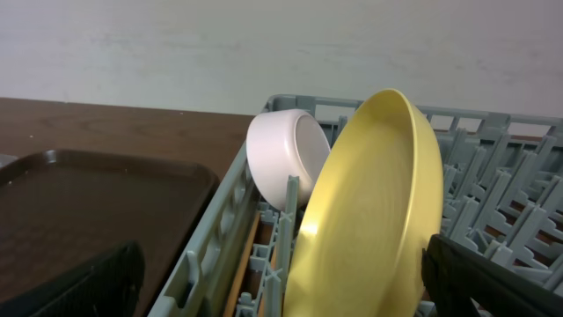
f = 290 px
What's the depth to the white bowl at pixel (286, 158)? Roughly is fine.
Looks like 28 cm.
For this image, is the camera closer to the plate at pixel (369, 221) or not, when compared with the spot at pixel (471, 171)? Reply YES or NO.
YES
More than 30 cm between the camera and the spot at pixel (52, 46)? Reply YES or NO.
YES
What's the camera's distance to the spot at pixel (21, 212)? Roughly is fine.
It's roughly 34 cm from the lens.
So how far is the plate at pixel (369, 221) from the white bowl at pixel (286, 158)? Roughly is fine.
approx 10 cm
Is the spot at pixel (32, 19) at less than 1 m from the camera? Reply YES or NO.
YES
